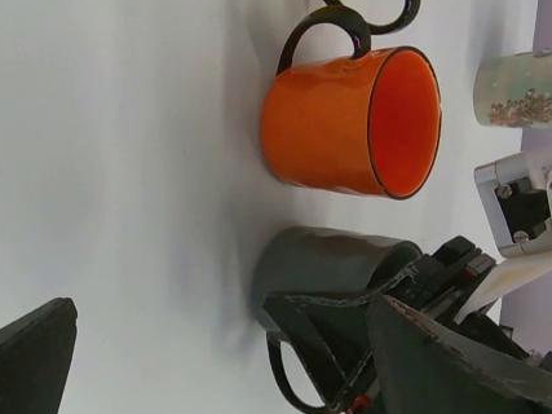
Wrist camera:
Between the dark grey cup at x=325, y=281 and pixel x=111, y=109, the one closer to the camera is pixel x=111, y=109.
Out of pixel x=238, y=294 and pixel x=21, y=157, closest to the camera is pixel x=21, y=157.
Of pixel x=216, y=356 and pixel x=78, y=76, the camera is farther from pixel x=216, y=356.
The segment joining pixel x=21, y=157 and pixel x=238, y=294 has a length of 169 millimetres.
The distance from the camera to pixel x=319, y=32 is 375 millimetres.
In this image, the depth of pixel x=264, y=365 is roughly 367 millimetres.
